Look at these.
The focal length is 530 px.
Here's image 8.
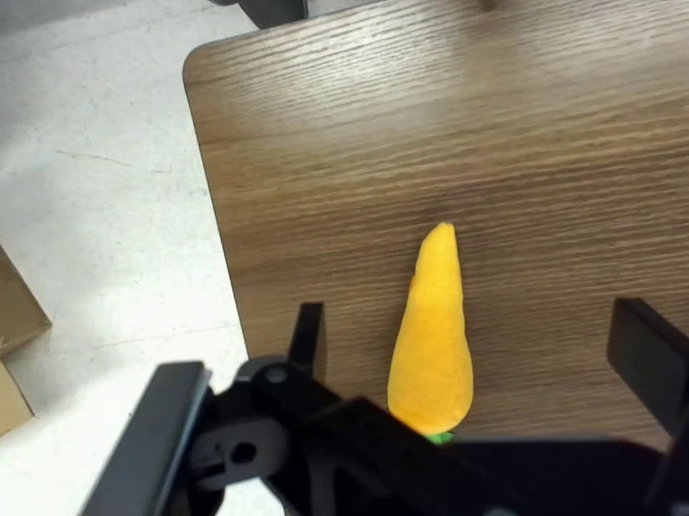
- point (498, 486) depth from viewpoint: 73 mm.
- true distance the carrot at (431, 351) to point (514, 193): 100 mm.
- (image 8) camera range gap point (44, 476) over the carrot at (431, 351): 1013 mm.
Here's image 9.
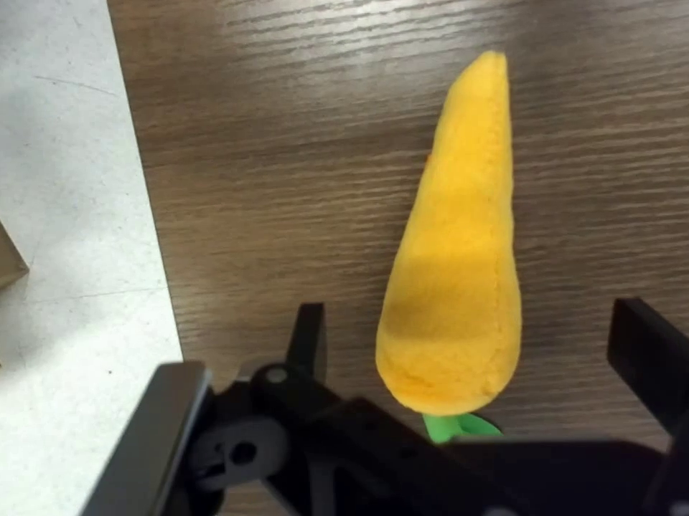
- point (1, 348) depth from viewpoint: 1150 mm.
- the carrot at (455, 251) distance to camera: 139 mm.
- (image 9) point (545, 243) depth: 180 mm.
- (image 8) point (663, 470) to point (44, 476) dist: 1474 mm.
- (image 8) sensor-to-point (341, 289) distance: 310 mm.
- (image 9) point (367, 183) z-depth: 189 mm.
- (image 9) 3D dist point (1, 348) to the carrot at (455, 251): 1268 mm.
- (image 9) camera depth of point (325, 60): 184 mm.
